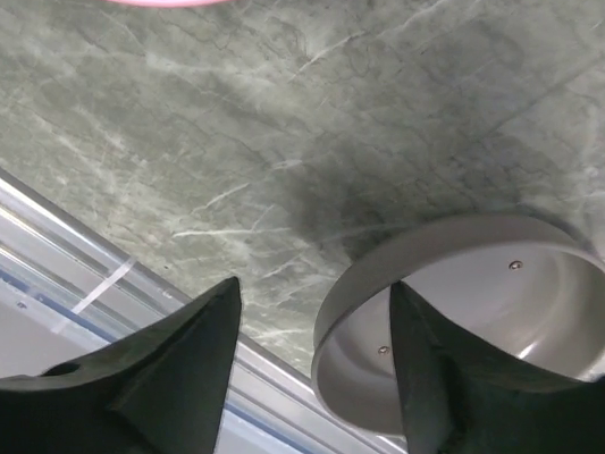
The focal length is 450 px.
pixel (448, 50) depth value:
4.8 inches.
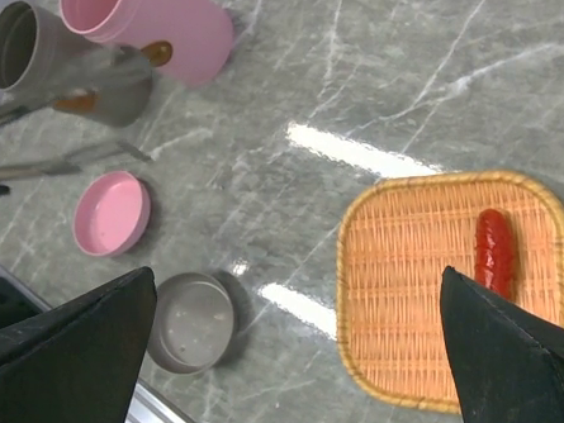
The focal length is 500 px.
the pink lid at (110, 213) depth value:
26.2 inches.
